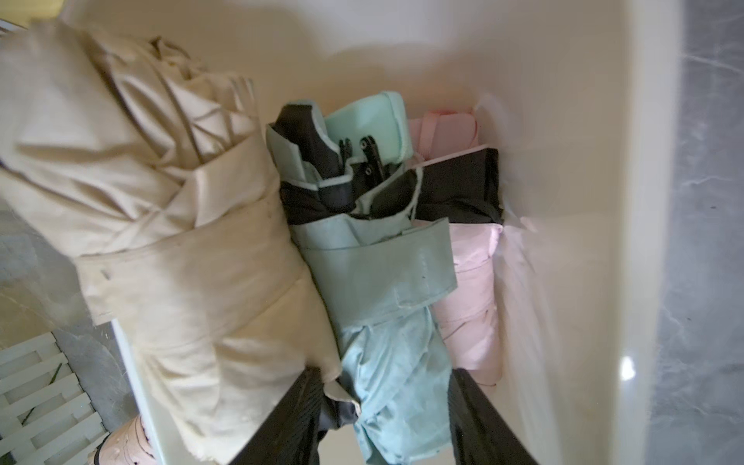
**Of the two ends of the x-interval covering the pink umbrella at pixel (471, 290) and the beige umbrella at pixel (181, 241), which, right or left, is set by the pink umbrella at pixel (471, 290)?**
right

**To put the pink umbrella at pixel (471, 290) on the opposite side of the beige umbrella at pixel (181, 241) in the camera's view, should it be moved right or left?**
left

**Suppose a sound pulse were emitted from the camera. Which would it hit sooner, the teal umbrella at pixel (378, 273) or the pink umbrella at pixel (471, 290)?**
the teal umbrella

